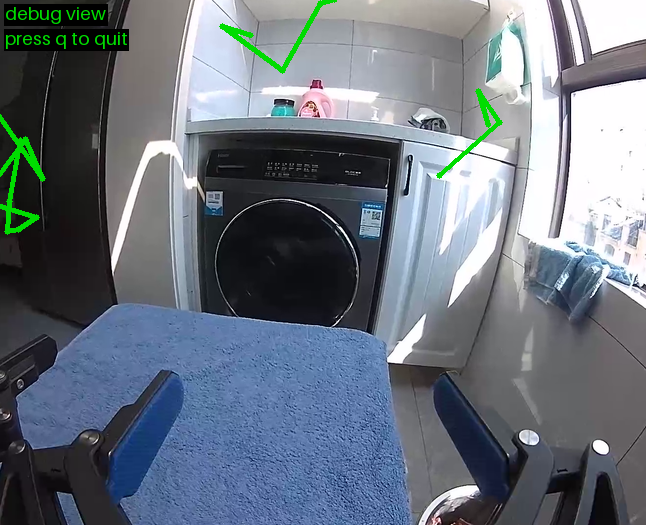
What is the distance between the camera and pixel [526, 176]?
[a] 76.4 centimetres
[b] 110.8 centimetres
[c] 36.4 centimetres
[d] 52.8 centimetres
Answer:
a
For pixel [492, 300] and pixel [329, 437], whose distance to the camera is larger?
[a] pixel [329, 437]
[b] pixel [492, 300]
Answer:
b
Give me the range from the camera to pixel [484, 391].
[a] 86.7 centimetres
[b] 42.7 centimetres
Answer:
a
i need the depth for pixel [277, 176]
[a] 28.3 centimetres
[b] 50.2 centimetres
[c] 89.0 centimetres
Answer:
c
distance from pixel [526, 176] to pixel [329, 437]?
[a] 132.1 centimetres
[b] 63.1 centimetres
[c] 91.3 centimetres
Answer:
c
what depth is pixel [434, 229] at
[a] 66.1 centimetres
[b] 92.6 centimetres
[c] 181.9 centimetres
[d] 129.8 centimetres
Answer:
b
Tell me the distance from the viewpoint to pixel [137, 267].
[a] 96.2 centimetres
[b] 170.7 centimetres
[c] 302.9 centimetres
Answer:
a
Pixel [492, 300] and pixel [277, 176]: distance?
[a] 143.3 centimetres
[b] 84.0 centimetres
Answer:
b
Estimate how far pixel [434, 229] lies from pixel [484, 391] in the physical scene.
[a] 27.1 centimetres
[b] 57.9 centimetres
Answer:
b
